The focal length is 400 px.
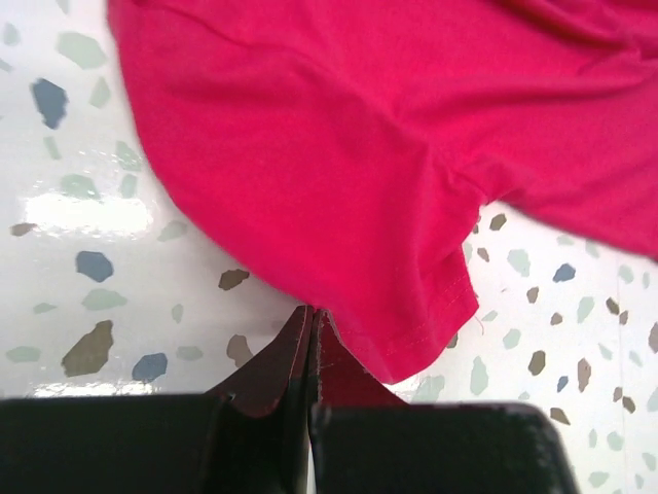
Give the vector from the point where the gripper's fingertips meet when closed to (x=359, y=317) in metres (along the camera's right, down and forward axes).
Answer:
(0.020, 0.010, 0.058)

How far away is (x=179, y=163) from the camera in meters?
0.185

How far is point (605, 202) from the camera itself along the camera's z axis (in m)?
0.271

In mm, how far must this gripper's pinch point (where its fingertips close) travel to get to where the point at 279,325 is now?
54

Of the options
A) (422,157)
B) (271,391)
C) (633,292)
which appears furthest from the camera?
(633,292)

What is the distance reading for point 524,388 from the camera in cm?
24.1

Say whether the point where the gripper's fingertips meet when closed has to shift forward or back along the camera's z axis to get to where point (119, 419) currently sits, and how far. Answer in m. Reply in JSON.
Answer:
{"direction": "back", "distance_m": 0.116}

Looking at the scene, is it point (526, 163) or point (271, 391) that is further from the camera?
point (526, 163)

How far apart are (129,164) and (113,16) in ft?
0.226

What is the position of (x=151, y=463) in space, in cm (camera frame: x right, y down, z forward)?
(-1.4, 1.6, 3.0)

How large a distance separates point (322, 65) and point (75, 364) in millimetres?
180

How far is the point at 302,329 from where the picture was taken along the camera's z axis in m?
0.116

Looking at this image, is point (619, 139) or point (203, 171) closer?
point (203, 171)

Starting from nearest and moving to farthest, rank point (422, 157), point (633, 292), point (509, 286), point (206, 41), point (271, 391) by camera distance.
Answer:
point (271, 391)
point (206, 41)
point (422, 157)
point (509, 286)
point (633, 292)

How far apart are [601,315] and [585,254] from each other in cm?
4.2

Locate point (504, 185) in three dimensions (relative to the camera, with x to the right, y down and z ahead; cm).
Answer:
(10.1, -3.9, 23.9)

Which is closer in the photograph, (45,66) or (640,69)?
(45,66)

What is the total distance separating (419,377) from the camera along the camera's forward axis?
21.9 cm

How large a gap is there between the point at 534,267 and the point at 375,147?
0.127 m

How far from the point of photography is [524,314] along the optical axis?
245 mm

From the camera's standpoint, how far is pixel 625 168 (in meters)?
0.280

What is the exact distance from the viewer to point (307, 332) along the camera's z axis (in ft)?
0.377

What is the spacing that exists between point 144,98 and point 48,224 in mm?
69

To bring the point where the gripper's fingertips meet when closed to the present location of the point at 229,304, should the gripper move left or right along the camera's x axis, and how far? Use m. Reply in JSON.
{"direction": "left", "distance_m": 0.042}

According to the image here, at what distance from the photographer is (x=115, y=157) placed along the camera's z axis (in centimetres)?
17.8

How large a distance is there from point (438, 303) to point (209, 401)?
19.5cm

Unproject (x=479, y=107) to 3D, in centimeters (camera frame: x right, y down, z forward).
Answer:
(8.7, -8.7, 24.2)
